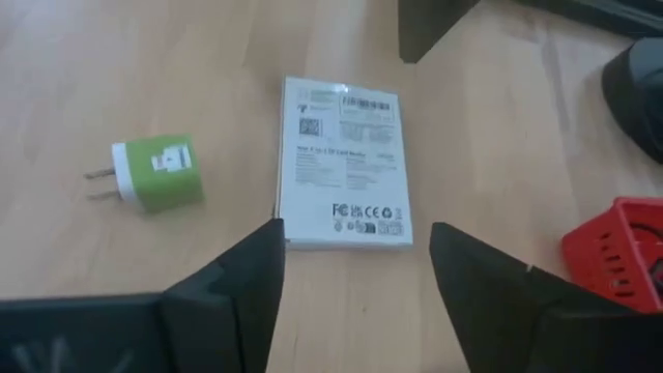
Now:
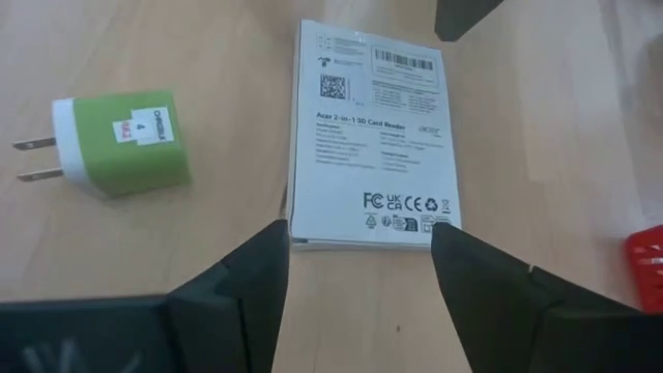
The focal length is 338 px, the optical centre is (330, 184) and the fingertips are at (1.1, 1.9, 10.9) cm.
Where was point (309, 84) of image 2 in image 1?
[291, 125]
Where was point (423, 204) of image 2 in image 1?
[380, 212]
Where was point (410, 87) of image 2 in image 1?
[371, 124]
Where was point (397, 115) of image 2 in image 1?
[360, 146]
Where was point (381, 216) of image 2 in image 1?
[346, 221]
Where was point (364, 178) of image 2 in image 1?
[332, 195]
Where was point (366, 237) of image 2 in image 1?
[334, 238]
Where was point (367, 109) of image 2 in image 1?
[336, 142]
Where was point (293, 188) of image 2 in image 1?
[279, 202]
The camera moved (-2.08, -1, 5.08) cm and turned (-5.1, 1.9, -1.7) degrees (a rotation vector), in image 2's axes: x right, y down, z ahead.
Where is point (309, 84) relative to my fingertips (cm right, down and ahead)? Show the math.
Match in image 1: (291, 125)
Lens distortion: small
With the camera's turn undone = (291, 125) rotated by (5.1, -1.9, 1.7) degrees = (281, 92)
Parallax in x = 281 - 309 = -28 px
Pixels from centre = 281 - 330 = -49 px
Depth = (focal length · move right - pixels from centre · move ahead) / parallax = (338 · (-2.08) - (-49) · 5.08) / (-28) = (-703.04 - (-248.92)) / (-28) = -454.12 / (-28) = 16.2 cm
Right of the camera = (x - centre x) · depth / focal length = (309 - 330) · 16.2 / 338 = -1.0 cm
Down from the camera = (y - centre y) · depth / focal length = (84 - 184) · 16.2 / 338 = -4.8 cm
From the fingertips = (right, down, depth) - fingertips = (-1.0, -4.8, 16.2) - (1.1, 1.9, 10.9) = (-2.1, -6.7, 5.3) cm
Would the fingertips close on that exact spot? no
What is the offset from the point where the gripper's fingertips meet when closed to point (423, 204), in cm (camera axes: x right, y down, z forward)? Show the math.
Match in image 1: (380, 212)
Lens distortion: small
With the camera's turn undone = (380, 212) rotated by (5.1, -1.9, 1.7) degrees = (368, 183)
Parallax in x = 368 - 423 = -55 px
Pixels from centre = 368 - 330 = 38 px
Depth = (focal length · move right - pixels from centre · move ahead) / parallax = (338 · (-2.08) - 38 · 5.08) / (-55) = (-703.04 - 193.04) / (-55) = -896.08 / (-55) = 16.3 cm
Right of the camera = (x - centre x) · depth / focal length = (423 - 330) · 16.3 / 338 = 4.5 cm
Down from the camera = (y - centre y) · depth / focal length = (204 - 184) · 16.3 / 338 = 1.0 cm
From the fingertips = (right, down, depth) - fingertips = (4.5, 1.0, 16.3) - (1.1, 1.9, 10.9) = (3.4, -0.9, 5.4) cm
Would the fingertips close on that exact spot? no
